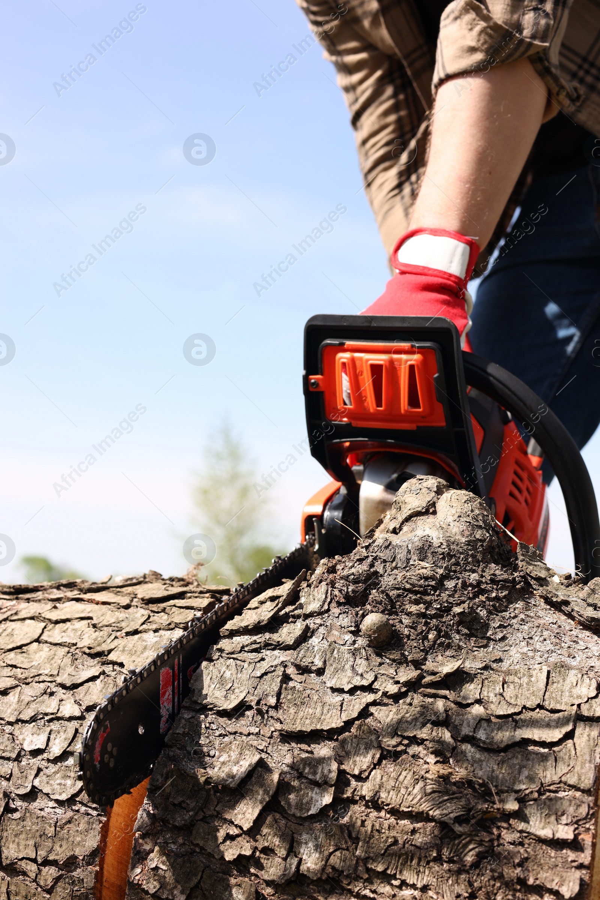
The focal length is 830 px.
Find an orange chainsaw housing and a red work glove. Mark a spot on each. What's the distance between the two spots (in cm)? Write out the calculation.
Orange chainsaw housing: at (414, 407), depth ≈ 73.5 cm
Red work glove: at (430, 277), depth ≈ 76.8 cm
Offset across the image ≈ 12.3 cm
Depth offset = 76.8 - 73.5 = 3.3 cm
Straight-line distance = sqrt(offset across the image^2 + depth offset^2) = sqrt(12.3^2 + 3.3^2) = 12.7 cm
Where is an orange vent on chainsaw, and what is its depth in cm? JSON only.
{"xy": [379, 386], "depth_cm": 73.4}
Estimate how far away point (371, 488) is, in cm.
75.9
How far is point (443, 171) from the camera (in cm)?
76.4
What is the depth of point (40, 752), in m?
0.686
